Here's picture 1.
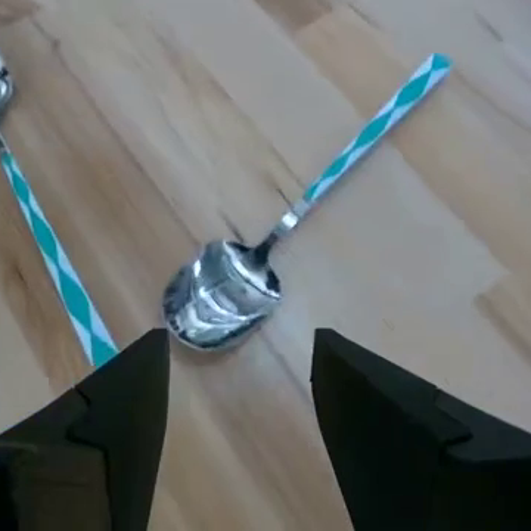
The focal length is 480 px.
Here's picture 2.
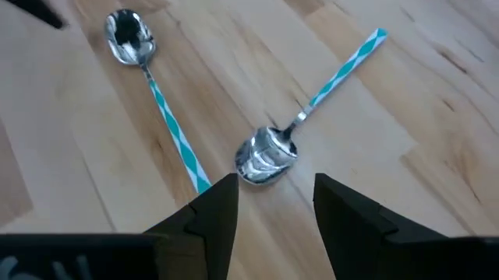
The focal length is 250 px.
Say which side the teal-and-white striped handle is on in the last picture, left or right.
right

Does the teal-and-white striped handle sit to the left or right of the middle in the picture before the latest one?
right

